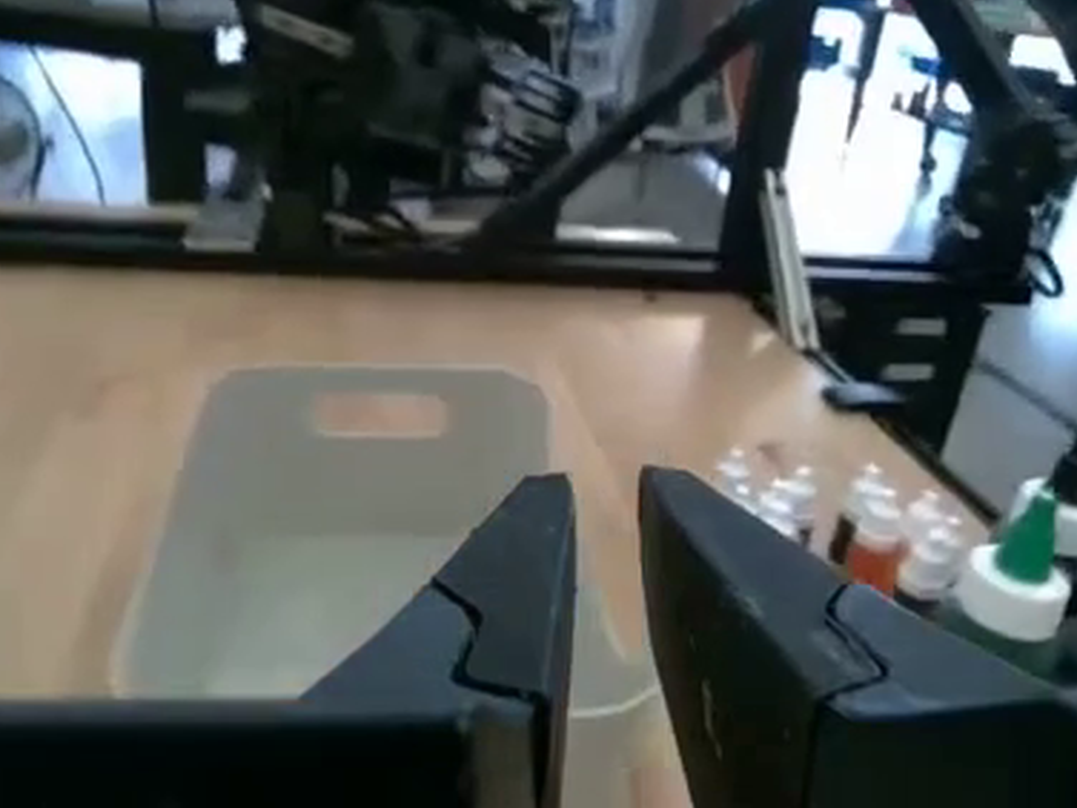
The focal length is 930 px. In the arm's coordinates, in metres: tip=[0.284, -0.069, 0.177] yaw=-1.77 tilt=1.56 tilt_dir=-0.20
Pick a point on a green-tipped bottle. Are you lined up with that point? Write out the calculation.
Green-tipped bottle: at (1003, 608)
Where the gripper would land if lowered vertically: below the picture
Error right in the picture: about 0.138 m
Error up in the picture: about 0.119 m
Picture right, in the arm's axes = (cos(yaw), sin(yaw)) = (cos(-1.77), sin(-1.77)) = (-0.198, -0.980)
Picture up, in the arm's axes = (-sin(yaw), cos(yaw)) = (0.980, -0.198)
Move = error right * picture right + error up * picture up = 0.138 * (-0.198, -0.980) + 0.119 * (0.980, -0.198) = (0.089, -0.159) m
Goal = tip + move = (0.284, -0.069) + (0.089, -0.159) = (0.373, -0.228) m
Length of the move = sqrt(0.089^2 + (-0.159)^2) = 0.182 m
Lined up (within 0.02 m)? 0.182 >= 0.02, so no
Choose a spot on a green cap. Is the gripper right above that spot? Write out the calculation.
Green cap: at (1024, 554)
Where the gripper would land if lowered vertically: below the picture
Error right in the picture: about 0.141 m
Error up in the picture: about 0.124 m
Picture right, in the arm's axes = (cos(yaw), sin(yaw)) = (cos(-1.77), sin(-1.77)) = (-0.198, -0.980)
Picture up, in the arm's axes = (-sin(yaw), cos(yaw)) = (0.980, -0.198)
Move = error right * picture right + error up * picture up = 0.141 * (-0.198, -0.980) + 0.124 * (0.980, -0.198) = (0.094, -0.163) m
Goal = tip + move = (0.284, -0.069) + (0.094, -0.163) = (0.378, -0.232) m
Length of the move = sqrt(0.094^2 + (-0.163)^2) = 0.188 m
Lined up (within 0.02 m)? 0.188 >= 0.02, so no
